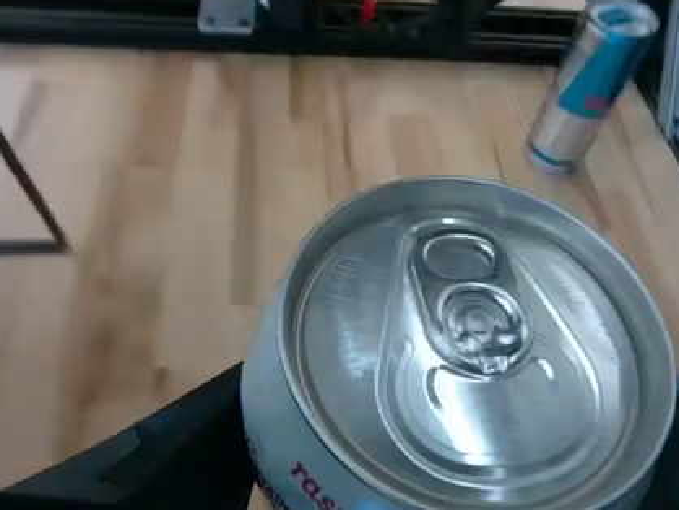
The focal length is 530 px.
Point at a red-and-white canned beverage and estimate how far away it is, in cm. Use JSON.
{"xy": [462, 384], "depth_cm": 7.6}
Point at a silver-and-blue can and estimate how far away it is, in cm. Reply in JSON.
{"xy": [616, 28], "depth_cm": 36.1}
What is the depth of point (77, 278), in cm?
35.6
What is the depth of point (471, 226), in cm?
9.3
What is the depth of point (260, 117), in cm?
46.2
